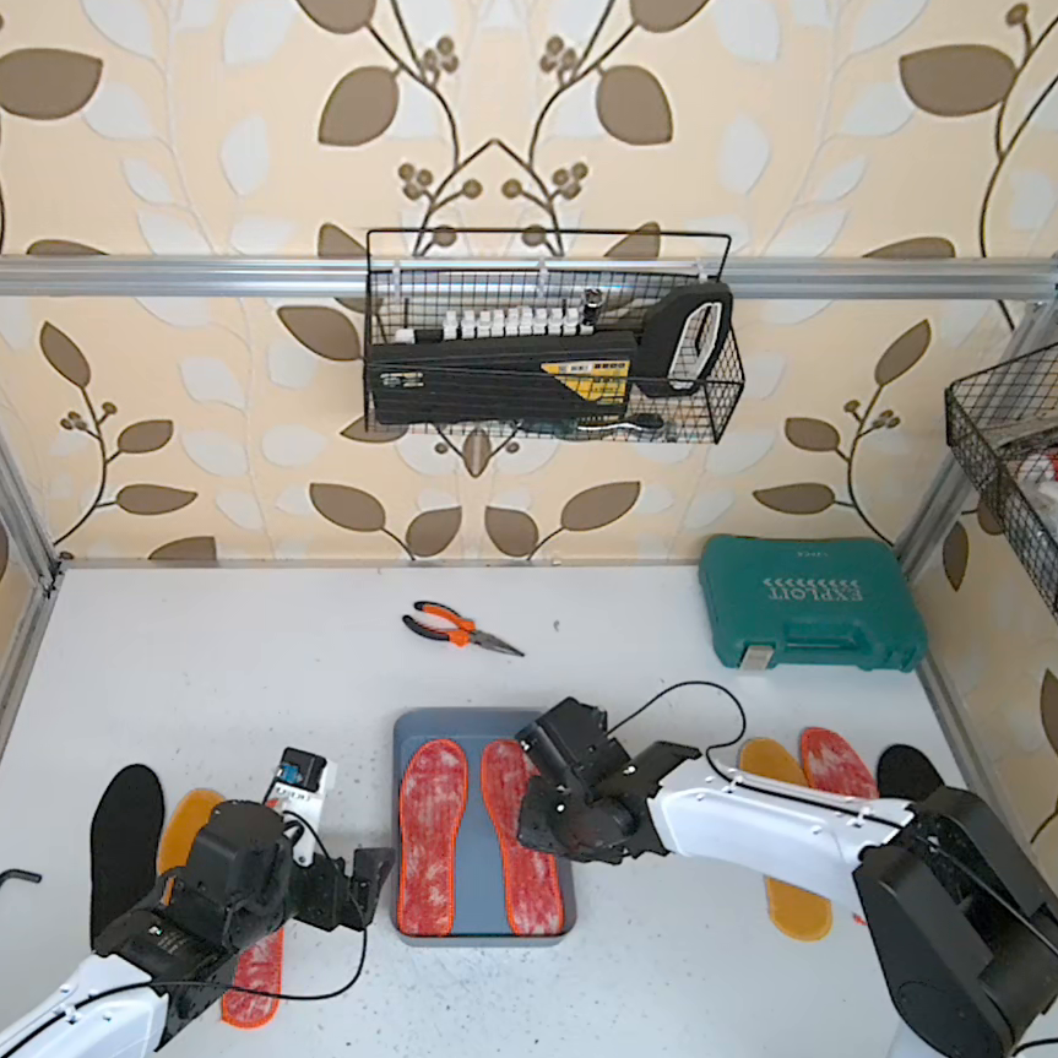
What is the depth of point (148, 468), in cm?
114.0
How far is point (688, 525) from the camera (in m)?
1.21
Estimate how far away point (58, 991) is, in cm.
55.8
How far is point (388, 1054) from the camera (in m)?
0.84
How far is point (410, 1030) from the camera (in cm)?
84.8
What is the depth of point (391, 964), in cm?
88.7
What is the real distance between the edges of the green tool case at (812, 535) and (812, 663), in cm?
17.8
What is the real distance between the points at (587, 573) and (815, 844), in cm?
71.6
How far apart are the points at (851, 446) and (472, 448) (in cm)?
47.0
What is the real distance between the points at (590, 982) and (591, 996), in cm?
1.5
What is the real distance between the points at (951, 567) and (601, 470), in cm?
48.8
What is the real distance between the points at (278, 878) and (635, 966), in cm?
41.0
